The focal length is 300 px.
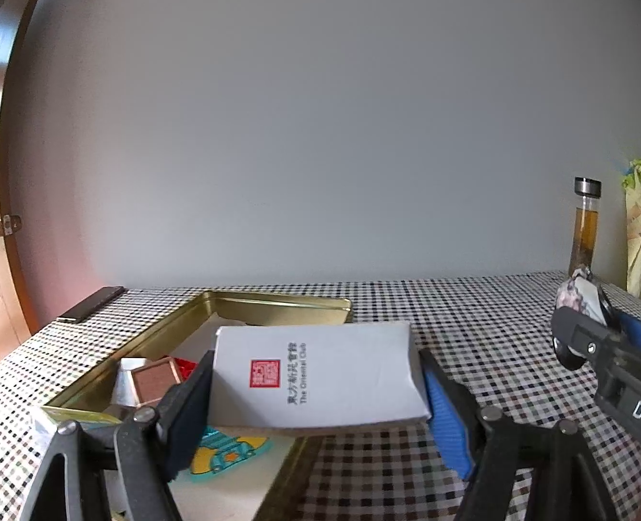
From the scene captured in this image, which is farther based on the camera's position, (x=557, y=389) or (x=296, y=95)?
(x=296, y=95)

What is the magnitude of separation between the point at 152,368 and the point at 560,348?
0.278 meters

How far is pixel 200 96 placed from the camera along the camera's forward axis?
1.459 feet

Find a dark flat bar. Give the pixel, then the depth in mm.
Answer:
[90,304], 425 mm

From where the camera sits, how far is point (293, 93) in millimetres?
440

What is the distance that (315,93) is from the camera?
0.438 m

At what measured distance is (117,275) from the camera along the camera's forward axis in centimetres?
54.9

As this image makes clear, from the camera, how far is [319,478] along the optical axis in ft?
0.502

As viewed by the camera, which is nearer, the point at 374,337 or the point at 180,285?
the point at 374,337

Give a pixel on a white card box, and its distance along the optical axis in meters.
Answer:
(321, 374), 0.095 meters

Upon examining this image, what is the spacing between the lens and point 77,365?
10.09 inches

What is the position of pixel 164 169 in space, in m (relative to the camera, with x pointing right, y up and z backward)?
(-0.296, 0.178, -0.485)

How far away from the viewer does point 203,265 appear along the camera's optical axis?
0.531 metres

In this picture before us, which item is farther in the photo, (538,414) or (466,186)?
(466,186)

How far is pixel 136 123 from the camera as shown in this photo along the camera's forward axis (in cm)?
46.0

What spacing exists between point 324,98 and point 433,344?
409 millimetres

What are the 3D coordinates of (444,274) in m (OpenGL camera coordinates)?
(0.230, -0.024, -0.510)

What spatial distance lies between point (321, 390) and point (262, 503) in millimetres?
68

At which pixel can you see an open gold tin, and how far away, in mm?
(277, 307), 339 mm

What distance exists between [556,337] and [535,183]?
48.7 centimetres

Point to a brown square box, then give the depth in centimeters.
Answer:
(155, 382), 18.4 centimeters
